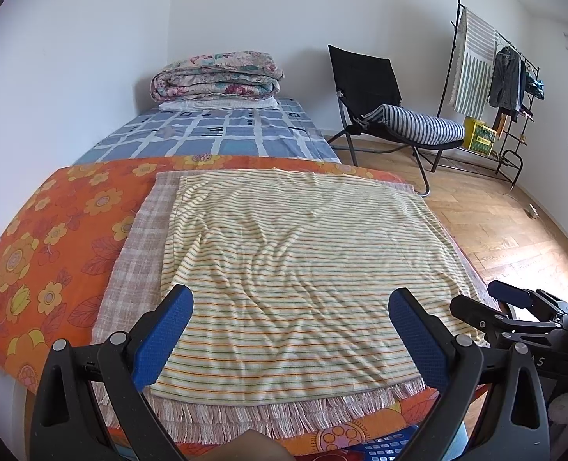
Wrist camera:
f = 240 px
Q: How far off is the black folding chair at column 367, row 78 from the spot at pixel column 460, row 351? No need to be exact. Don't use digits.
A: one hundred seventy-six centimetres
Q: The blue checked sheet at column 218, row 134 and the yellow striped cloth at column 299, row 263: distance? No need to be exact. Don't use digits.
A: sixty-eight centimetres
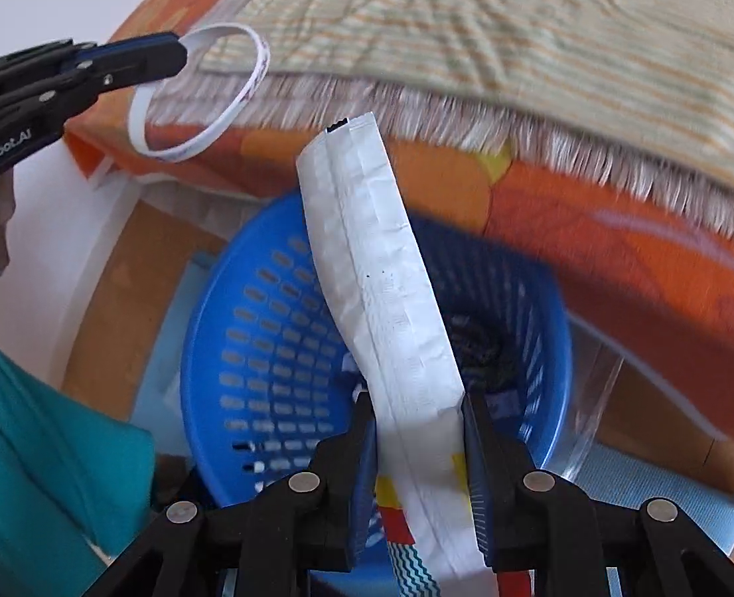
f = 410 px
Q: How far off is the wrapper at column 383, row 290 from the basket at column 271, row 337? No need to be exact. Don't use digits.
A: twenty-four centimetres
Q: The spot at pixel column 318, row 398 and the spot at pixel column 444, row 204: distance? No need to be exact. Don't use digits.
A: twenty-nine centimetres
